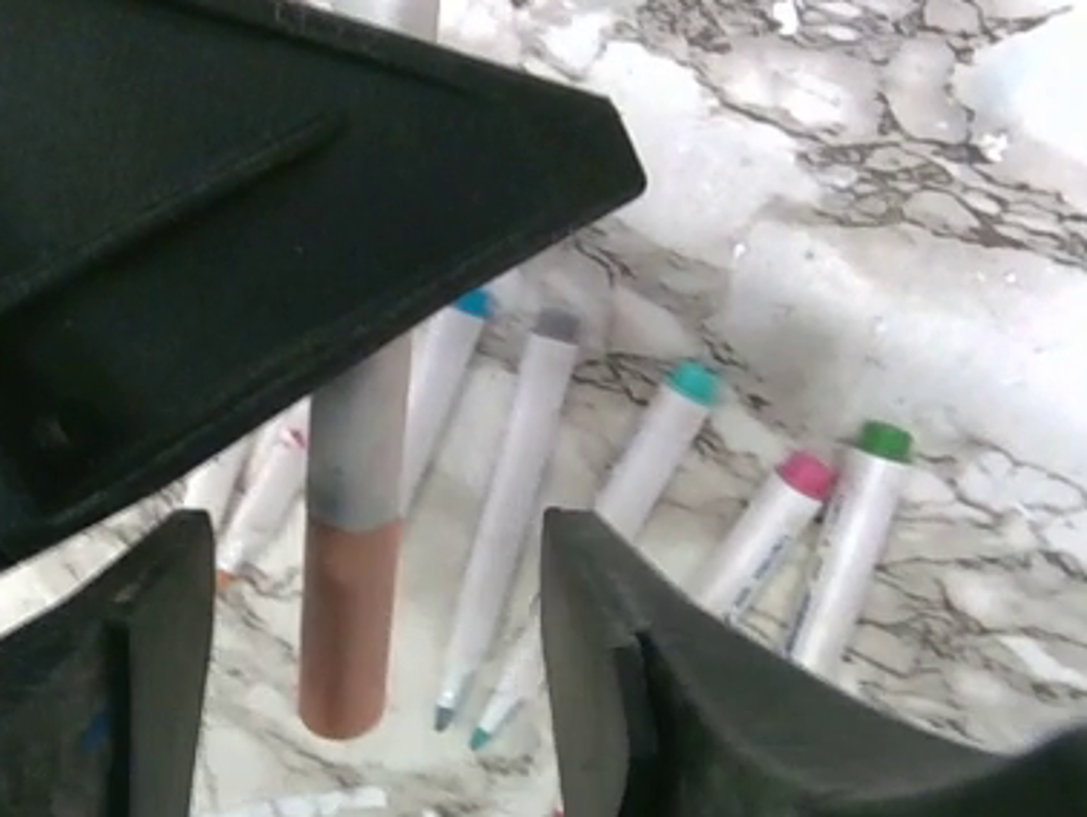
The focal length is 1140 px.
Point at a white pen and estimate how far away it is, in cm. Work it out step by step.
Location: (550, 355)
Endpoints: (450, 723), (563, 309)
Span in pixels = sqrt((563 - 450)**2 + (723 - 309)**2) = 429 px
Real span ~ 11.1 cm
Distance from the camera = focal length * real span / span in pixels = 1140 * 11.1 / 429 = 29.5 cm
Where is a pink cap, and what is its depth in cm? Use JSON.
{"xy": [806, 473], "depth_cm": 25.3}
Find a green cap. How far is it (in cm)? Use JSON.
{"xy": [881, 441], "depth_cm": 24.6}
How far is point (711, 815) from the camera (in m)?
0.066
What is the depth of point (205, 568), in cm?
13.7
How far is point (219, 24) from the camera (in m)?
0.118
